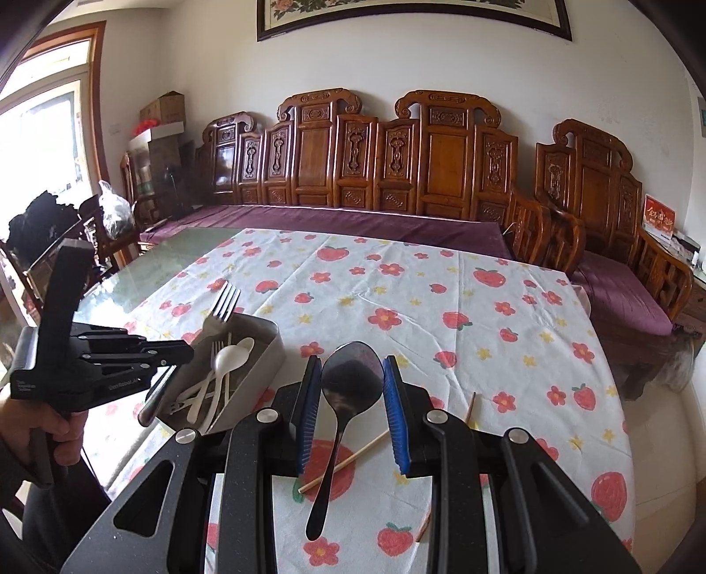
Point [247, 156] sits 148.3cm from the camera.
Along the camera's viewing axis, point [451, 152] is 109.1cm out.
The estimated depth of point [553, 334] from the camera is 39.8cm.
